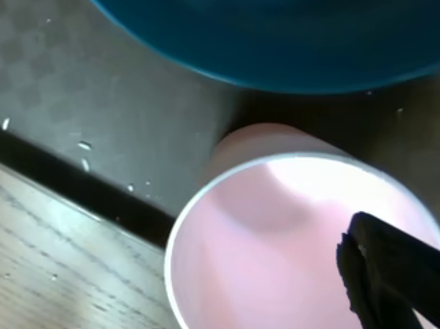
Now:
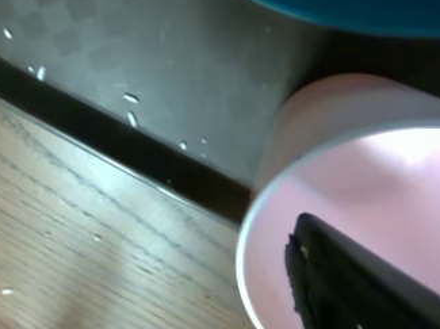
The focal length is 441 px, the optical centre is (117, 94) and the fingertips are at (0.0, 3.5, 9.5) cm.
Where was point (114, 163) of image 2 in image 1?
[68, 202]
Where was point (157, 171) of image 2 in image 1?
[107, 209]
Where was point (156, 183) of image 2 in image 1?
[106, 220]
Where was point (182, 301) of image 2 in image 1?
out of view
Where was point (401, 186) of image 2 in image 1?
[309, 218]
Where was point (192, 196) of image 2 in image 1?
[139, 233]
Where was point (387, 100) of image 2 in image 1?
[287, 141]
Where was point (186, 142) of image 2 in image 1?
[133, 185]
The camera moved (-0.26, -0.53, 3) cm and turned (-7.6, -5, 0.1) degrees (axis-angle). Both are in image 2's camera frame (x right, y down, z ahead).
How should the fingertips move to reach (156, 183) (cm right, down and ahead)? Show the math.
Match in image 1: (106, 220)
Lens distortion: small
Corrected for the turn = (106, 220) rotated by (7.6, 5, -0.1) degrees = (145, 159)
Shift in y = 159 - 183 = -24 px
Pixels from centre = 159 - 94 = 65 px
Depth = (focal length * move down - pixels from centre * move ahead) / shift = (441 * (-0.53) - 65 * 3) / (-24) = (-233.73 - 195) / (-24) = -428.73 / (-24) = 17.9 cm
Right of the camera = (x - centre x) * depth / focal length = (156 - 117) * 17.9 / 441 = 1.6 cm
Down from the camera = (y - centre y) * depth / focal length = (183 - 94) * 17.9 / 441 = 3.6 cm
From the fingertips = (right, down, depth) - fingertips = (1.6, 3.6, 17.9) - (0.0, 3.5, 9.5) = (1.6, 0.1, 8.4) cm
Between the fingers? no
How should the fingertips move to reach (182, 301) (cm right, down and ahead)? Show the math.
Match in image 1: out of view, so can't triangulate
Depth ~ 21.9 cm
Right of the camera = (x - centre x) * depth / focal length = (182 - 117) * 21.9 / 441 = 3.2 cm
Down from the camera = (y - centre y) * depth / focal length = (301 - 94) * 21.9 / 441 = 10.3 cm
From the fingertips = (right, down, depth) - fingertips = (3.2, 10.3, 21.9) - (0.0, 3.5, 9.5) = (3.2, 6.8, 12.4) cm
Between the fingers? no
